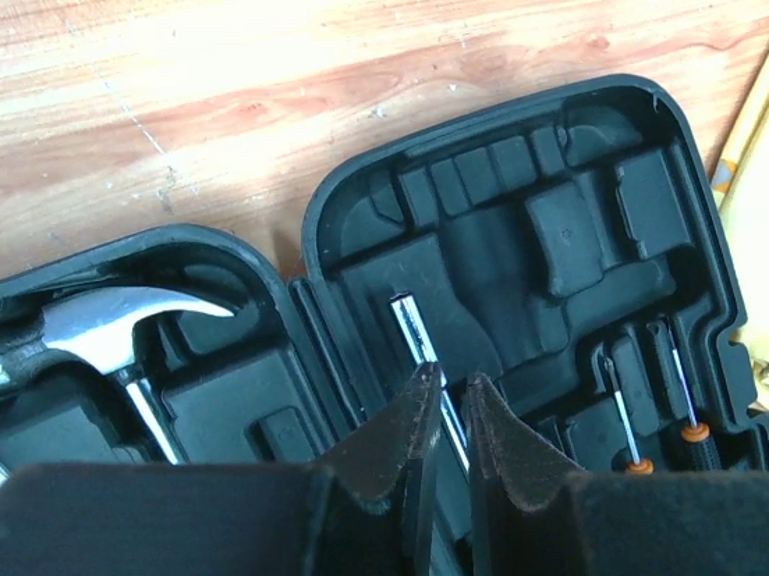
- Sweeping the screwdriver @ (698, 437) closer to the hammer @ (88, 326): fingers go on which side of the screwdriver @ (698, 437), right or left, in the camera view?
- right
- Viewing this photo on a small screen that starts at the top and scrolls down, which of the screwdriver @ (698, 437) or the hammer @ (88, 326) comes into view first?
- the hammer
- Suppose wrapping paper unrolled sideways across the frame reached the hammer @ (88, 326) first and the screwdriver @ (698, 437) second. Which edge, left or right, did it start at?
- left
